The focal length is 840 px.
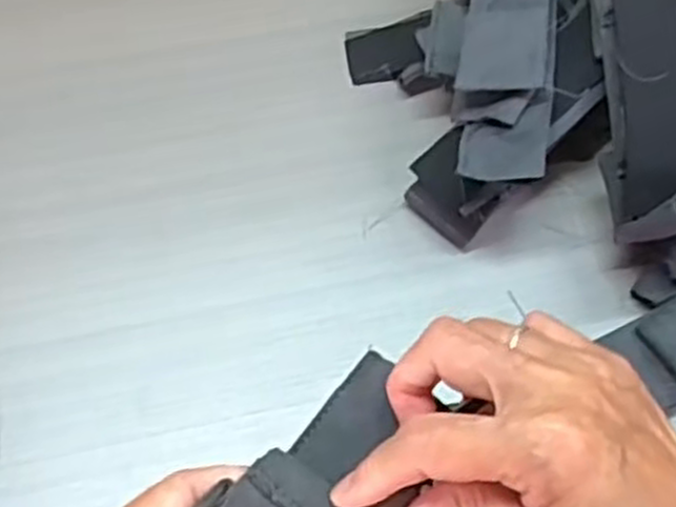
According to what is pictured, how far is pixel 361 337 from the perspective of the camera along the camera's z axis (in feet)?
1.44

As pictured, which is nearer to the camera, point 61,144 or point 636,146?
point 636,146

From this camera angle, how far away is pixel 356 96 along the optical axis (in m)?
0.52

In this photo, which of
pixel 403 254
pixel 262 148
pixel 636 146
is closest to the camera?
pixel 636 146

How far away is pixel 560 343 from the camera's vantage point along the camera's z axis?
300 mm

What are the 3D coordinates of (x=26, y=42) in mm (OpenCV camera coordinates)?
(-212, -146, 582)

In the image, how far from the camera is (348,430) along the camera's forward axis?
32.1cm

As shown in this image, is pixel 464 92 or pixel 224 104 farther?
pixel 224 104

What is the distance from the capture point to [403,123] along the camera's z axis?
499 mm

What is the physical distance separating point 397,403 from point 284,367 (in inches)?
5.67

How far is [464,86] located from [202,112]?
0.19m

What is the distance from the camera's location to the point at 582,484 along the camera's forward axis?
0.835ft

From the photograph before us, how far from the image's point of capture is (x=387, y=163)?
488mm

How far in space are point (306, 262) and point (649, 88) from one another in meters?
0.20

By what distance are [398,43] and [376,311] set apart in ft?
0.59

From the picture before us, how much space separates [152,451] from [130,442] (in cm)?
1.3

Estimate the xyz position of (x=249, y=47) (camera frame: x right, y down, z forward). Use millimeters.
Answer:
(-58, -138, 555)

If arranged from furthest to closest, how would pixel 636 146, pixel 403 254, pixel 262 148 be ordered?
pixel 262 148
pixel 403 254
pixel 636 146

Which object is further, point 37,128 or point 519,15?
point 37,128

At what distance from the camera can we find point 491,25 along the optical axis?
1.424 feet

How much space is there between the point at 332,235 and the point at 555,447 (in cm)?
24.1

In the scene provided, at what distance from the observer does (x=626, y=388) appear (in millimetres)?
283

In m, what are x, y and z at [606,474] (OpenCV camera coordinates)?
(0.082, 0.067, 0.256)
